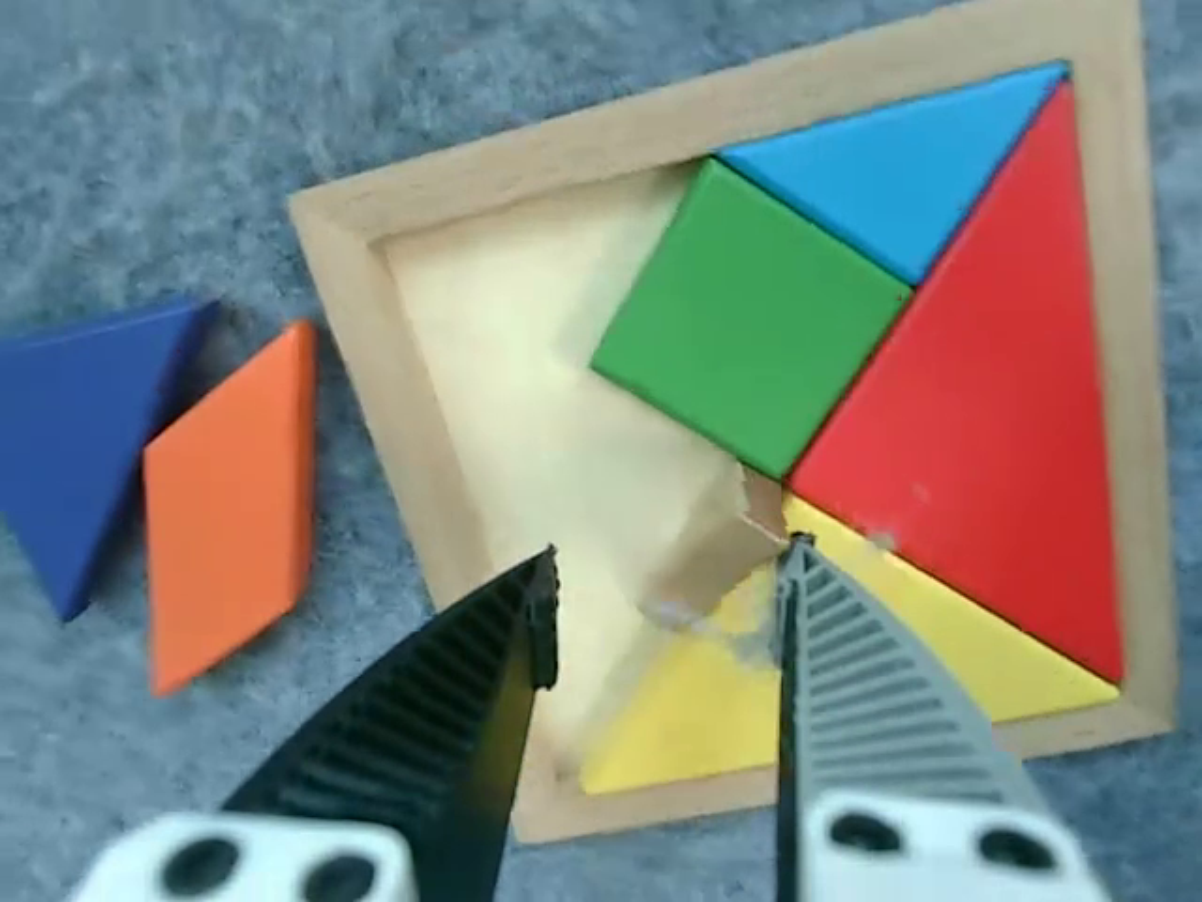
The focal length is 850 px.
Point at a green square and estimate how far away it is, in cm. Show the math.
Position in the image: (752, 320)
Edge pixels: (684, 423), (812, 222)
Size in the image = √((812 − 684)² + (423 − 222)²) = 238 px
Actual size ≈ 3.4 cm
Depth = focal length × actual size / size in the image = 850 × 3.4 / 238 = 12.1 cm
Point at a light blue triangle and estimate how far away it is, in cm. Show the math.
Position in the image: (902, 162)
Edge pixels: (890, 106), (931, 263)
Size in the image = √((931 − 890)² + (263 − 106)²) = 162 px
Actual size ≈ 2.2 cm
Depth = focal length × actual size / size in the image = 850 × 2.2 / 162 = 11.5 cm
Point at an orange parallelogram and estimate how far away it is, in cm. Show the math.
Position in the image: (230, 498)
Edge pixels: (146, 506), (313, 509)
Size in the image = √((313 − 146)² + (509 − 506)²) = 167 px
Actual size ≈ 2.6 cm
Depth = focal length × actual size / size in the image = 850 × 2.6 / 167 = 13.2 cm
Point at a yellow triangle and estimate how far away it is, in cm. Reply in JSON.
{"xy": [977, 660], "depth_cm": 13.9}
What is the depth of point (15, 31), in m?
0.13
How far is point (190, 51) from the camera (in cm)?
12.6
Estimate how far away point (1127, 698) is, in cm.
14.1
